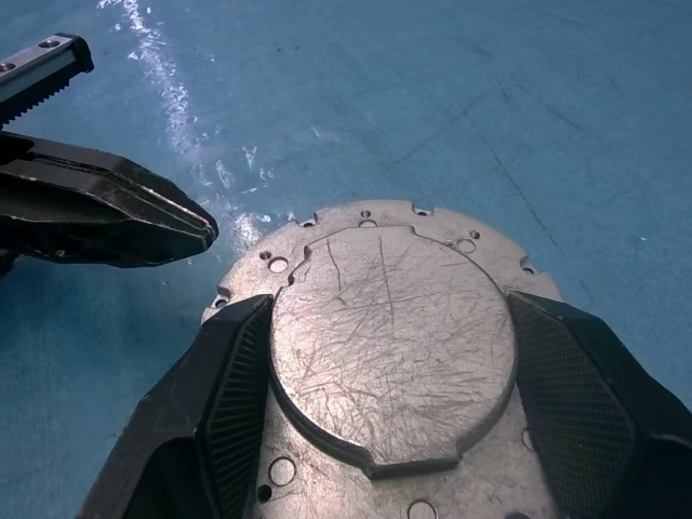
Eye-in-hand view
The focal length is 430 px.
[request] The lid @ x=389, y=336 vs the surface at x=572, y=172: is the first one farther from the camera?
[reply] No.
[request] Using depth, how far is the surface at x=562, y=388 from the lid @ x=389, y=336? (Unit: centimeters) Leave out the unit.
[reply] 3.4
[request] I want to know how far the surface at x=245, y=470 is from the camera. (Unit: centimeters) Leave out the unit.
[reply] 7.7
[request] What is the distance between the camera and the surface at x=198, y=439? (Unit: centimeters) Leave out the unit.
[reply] 6.2
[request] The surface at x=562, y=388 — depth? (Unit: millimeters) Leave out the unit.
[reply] 77
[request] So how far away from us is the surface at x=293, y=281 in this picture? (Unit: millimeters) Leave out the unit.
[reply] 105
